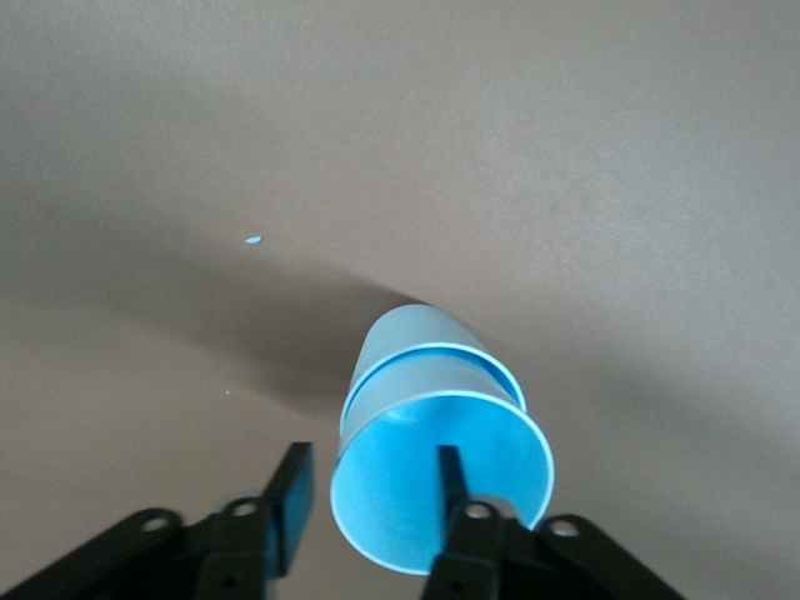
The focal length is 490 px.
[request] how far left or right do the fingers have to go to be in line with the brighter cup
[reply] 18 mm to the right
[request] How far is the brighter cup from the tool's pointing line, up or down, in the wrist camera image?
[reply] 37 mm up
